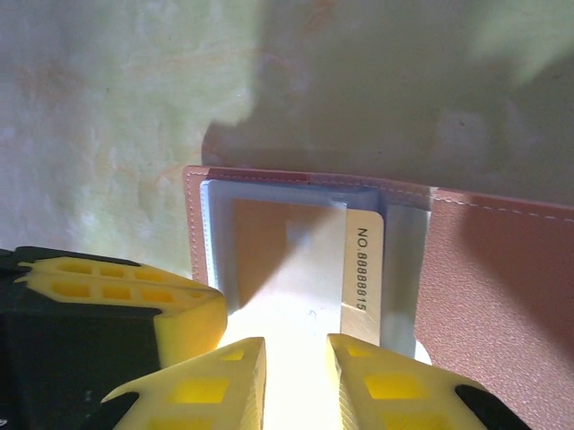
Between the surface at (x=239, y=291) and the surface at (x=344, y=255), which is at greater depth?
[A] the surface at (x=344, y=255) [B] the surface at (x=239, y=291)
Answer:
[B] the surface at (x=239, y=291)
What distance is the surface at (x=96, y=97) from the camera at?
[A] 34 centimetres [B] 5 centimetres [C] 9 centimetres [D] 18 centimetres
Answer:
[D] 18 centimetres
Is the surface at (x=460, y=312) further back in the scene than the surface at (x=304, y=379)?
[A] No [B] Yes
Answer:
[A] No
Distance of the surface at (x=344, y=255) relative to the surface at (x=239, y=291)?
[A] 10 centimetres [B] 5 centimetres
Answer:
[B] 5 centimetres
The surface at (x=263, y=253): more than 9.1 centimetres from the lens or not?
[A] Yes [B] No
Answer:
[A] Yes
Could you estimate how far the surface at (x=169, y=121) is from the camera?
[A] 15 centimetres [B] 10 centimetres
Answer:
[A] 15 centimetres
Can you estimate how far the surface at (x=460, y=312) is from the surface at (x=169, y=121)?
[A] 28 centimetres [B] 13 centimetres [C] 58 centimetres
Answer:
[B] 13 centimetres
